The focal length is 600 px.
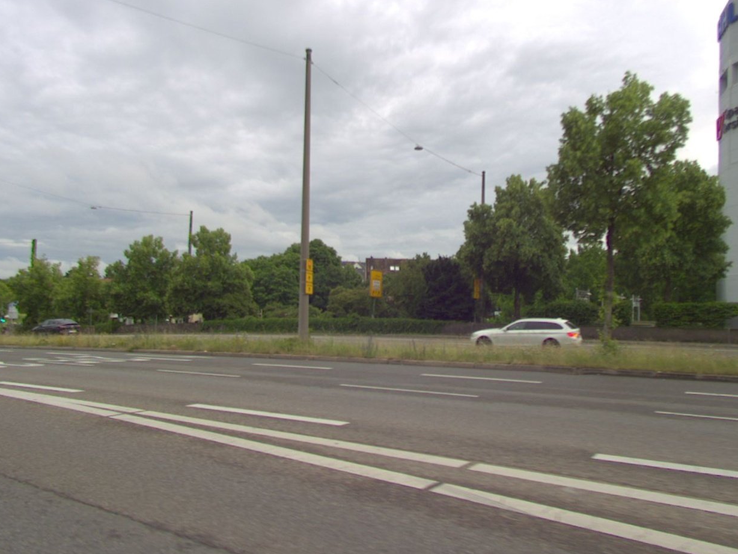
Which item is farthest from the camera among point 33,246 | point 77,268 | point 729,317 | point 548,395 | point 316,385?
point 33,246

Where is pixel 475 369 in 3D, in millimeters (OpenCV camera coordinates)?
(3199, 2720, 17970)

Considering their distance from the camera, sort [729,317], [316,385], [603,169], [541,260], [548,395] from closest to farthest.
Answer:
[548,395] → [316,385] → [603,169] → [729,317] → [541,260]

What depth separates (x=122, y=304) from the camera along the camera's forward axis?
59.2m

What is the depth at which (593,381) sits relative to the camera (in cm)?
1394

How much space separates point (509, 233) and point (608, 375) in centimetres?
2289

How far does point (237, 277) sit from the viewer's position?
53459mm

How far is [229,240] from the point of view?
5647cm

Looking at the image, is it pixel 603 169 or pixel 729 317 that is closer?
pixel 603 169

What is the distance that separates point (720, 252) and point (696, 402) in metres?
31.5

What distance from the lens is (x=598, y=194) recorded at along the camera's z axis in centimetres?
1741

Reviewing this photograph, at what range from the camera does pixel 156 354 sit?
83.7ft

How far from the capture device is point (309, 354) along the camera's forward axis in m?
22.1

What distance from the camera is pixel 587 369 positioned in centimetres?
1636

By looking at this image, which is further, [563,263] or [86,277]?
[86,277]

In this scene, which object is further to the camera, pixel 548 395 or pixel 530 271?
pixel 530 271

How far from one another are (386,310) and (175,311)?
1971cm

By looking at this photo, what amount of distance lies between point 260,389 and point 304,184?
530 inches

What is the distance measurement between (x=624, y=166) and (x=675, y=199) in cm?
171

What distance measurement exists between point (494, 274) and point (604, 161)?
84.9ft

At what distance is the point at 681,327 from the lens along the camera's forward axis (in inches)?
1388

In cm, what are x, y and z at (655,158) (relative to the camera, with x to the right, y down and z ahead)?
(873, -350, 1820)

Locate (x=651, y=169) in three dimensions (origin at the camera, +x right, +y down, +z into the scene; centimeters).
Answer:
(869, -321, 1834)
